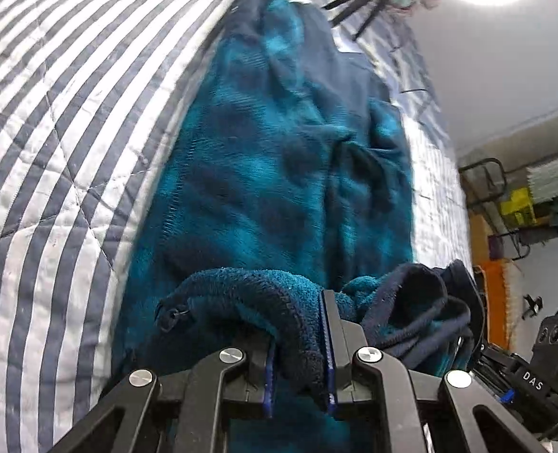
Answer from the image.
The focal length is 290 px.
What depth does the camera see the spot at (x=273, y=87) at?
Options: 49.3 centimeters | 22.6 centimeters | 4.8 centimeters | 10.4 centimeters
22.6 centimeters
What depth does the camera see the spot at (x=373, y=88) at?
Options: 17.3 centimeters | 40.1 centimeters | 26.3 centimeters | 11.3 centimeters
40.1 centimeters
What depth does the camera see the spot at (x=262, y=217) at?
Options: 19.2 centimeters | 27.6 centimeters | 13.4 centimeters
19.2 centimeters
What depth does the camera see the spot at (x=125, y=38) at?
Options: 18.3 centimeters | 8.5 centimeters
18.3 centimeters
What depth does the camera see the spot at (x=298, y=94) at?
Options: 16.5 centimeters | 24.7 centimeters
24.7 centimeters
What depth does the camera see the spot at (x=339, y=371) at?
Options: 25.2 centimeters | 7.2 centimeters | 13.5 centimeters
7.2 centimeters
